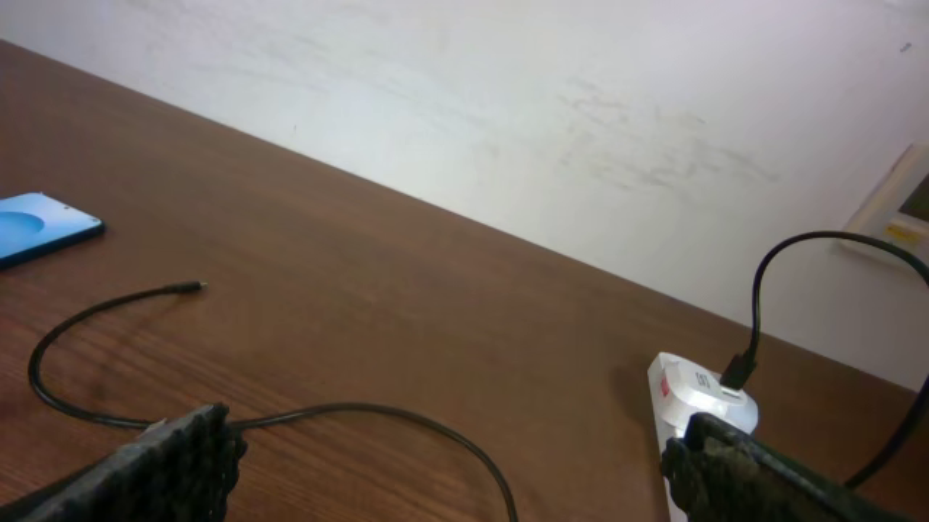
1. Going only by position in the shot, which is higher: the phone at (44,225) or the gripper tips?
the phone at (44,225)
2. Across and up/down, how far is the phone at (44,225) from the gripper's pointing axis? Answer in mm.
321 to the left; 54 down
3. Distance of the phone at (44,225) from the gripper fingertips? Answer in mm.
418
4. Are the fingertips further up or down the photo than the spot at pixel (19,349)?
down
